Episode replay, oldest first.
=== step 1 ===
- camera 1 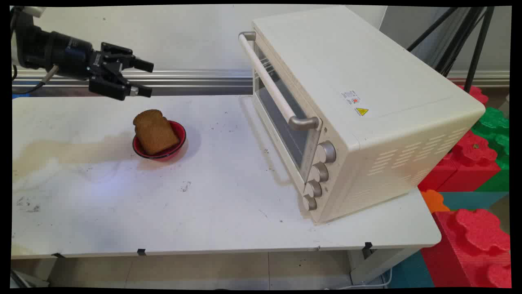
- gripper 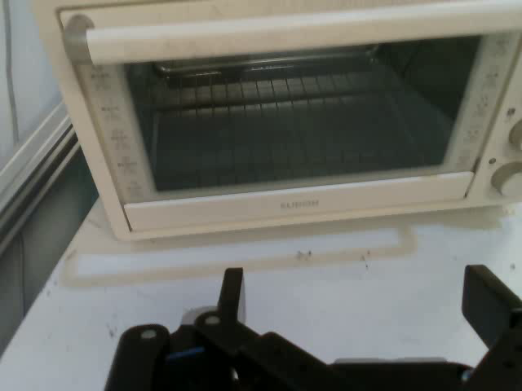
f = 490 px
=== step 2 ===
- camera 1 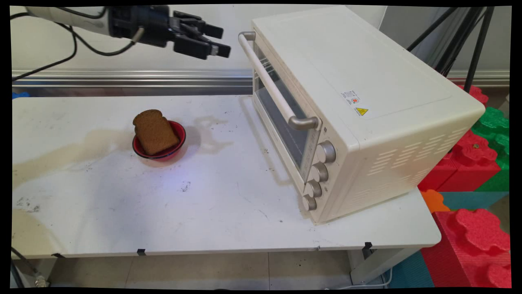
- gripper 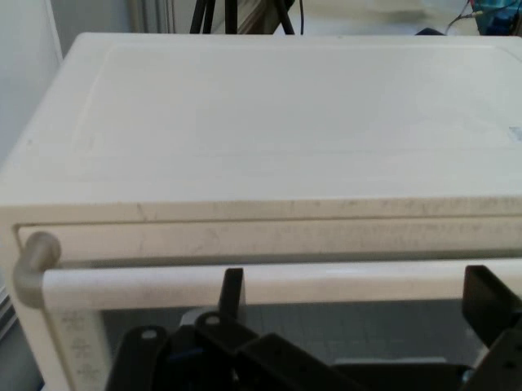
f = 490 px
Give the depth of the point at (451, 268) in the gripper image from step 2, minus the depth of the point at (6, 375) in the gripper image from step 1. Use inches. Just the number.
-7.4

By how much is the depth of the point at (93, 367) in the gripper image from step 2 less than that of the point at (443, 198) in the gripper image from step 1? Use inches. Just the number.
6.3

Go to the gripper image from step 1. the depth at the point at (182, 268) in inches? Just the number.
22.9

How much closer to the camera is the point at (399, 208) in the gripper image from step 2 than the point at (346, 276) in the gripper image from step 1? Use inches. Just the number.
9.0

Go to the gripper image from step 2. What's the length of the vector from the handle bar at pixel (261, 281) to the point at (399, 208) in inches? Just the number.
4.3

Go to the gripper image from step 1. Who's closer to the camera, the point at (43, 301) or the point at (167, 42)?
point at (167, 42)

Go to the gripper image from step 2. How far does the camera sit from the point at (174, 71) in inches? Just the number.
18.8

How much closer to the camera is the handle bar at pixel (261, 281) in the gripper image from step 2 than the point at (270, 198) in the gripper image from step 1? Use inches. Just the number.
10.7

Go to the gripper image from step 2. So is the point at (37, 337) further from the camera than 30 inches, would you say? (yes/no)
no

